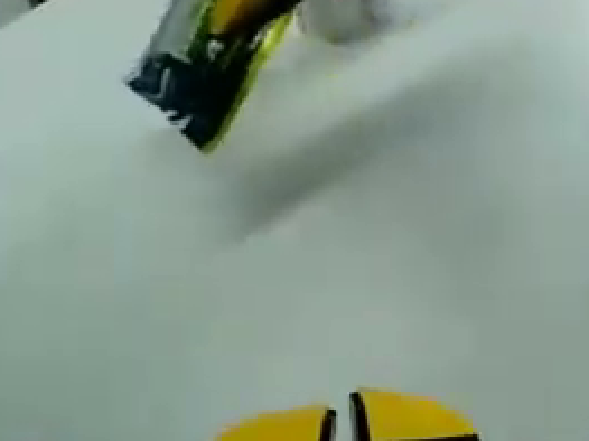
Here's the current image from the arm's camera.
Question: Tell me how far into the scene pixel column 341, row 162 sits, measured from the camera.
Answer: 11.6 inches

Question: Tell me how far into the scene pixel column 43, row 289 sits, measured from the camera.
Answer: 10.9 inches

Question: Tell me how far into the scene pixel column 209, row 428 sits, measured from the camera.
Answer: 7.7 inches

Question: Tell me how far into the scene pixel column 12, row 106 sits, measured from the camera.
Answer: 19.8 inches

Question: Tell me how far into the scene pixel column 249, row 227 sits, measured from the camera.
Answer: 10.8 inches

